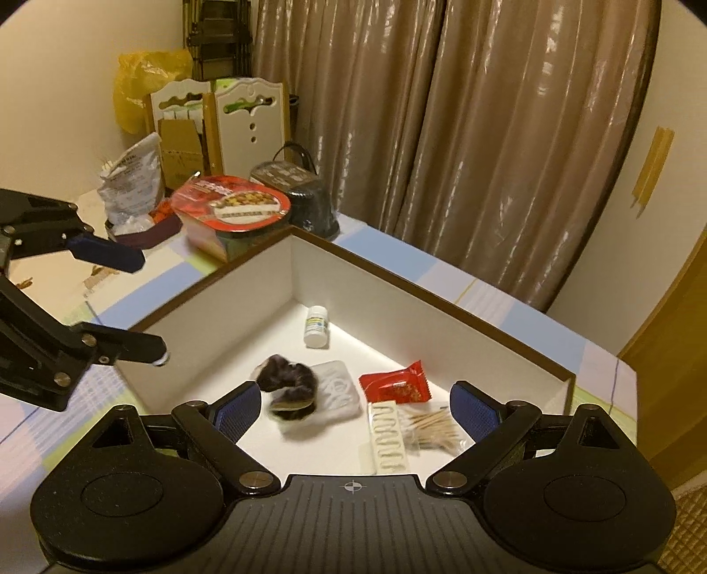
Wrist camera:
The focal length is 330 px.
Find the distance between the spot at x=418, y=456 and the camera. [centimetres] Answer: approx. 30.4 centimetres
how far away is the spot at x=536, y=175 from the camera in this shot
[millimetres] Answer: approx. 1065 millimetres
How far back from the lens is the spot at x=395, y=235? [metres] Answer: approx. 1.601 metres
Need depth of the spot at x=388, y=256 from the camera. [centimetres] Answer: approx. 54.2 centimetres
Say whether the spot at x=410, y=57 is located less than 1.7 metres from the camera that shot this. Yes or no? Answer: yes
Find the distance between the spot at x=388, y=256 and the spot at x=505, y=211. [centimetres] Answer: approx. 96.0 centimetres
